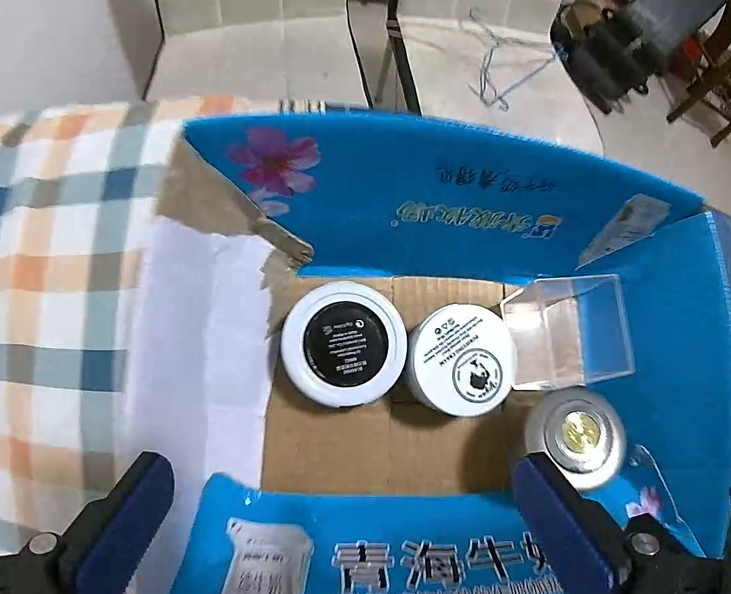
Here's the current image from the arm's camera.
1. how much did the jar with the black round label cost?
Can't tell, no price is readable in the photo.
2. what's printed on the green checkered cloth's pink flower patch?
There's no pink flower patch on the checkered cloth; the pink flowers are printed on the cardboard box.
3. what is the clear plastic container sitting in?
It's inside the blue cardboard box, next to the round containers.
4. How far away from the viewer does the blue box at (475, 210) sit? Tell me briefly.
That's 23.1 cm.
5. Estimate depth: the spot at pixel (192, 100). Tell me briefly.
Roughly 29.9 cm from the viewpoint.
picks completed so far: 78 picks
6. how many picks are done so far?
78 picks are done so far.
